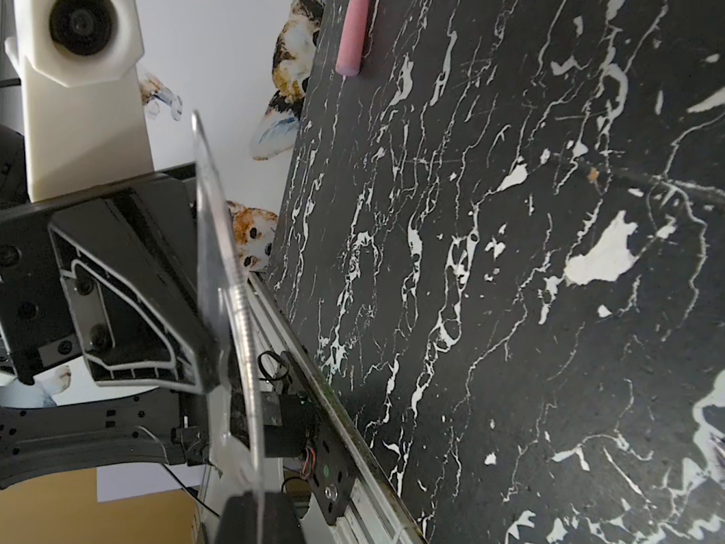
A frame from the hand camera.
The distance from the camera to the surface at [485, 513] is 317 millimeters.
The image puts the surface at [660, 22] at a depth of 256 millimeters.
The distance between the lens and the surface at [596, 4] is 283 millimeters.
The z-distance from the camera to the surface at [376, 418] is 423 millimeters.
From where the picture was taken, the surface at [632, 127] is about 262 millimeters away.
